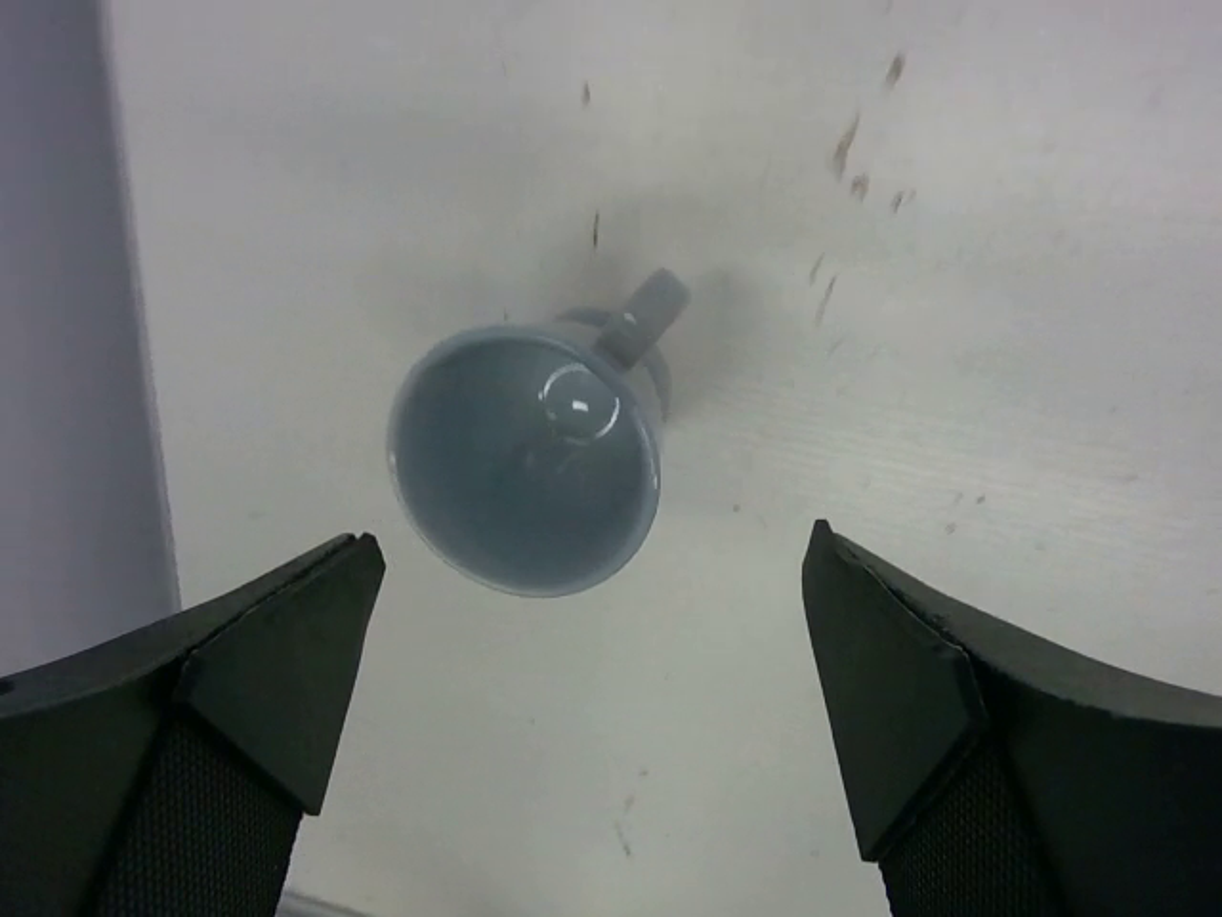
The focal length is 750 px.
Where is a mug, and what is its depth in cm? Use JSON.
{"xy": [520, 453], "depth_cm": 26.9}
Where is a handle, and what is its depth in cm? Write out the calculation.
Location: (652, 310)
Edge pixels: (626, 303), (661, 336)
Apparent span = sqrt((661 - 626)**2 + (336 - 303)**2) = 48 px
Actual span ~ 1.9 cm
Depth = focal length * actual span / apparent span = 750 * 1.9 / 48 = 29.7 cm
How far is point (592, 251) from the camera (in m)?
0.289
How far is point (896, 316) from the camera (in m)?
0.272
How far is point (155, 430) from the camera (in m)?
0.377
